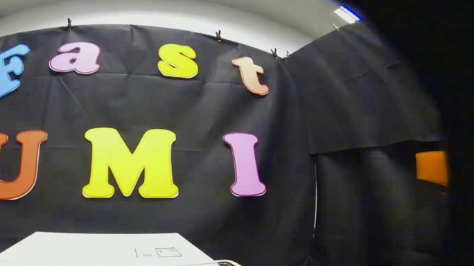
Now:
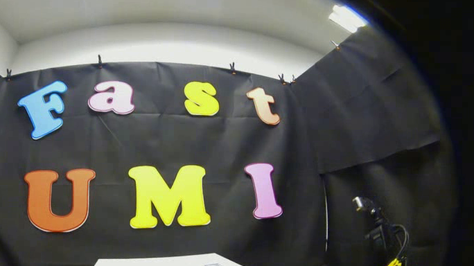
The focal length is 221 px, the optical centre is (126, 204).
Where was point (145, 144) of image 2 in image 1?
[107, 105]
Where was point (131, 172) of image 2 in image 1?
[88, 134]
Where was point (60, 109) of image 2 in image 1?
[19, 70]
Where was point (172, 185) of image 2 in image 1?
[135, 150]
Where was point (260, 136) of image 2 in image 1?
[245, 105]
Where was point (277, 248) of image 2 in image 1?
[257, 232]
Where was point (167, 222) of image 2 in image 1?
[126, 192]
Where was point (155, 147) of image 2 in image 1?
[119, 109]
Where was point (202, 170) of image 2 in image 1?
[171, 135]
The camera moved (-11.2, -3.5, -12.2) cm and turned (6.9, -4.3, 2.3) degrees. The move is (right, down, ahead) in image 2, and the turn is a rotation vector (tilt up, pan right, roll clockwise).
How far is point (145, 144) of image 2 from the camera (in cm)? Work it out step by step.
In image 1: (107, 105)
Lens distortion: too large to triangulate
Estimated depth ≈ 94.5 cm
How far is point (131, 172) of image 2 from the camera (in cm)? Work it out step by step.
In image 1: (88, 134)
Lens distortion: too large to triangulate
Estimated depth ≈ 92.6 cm
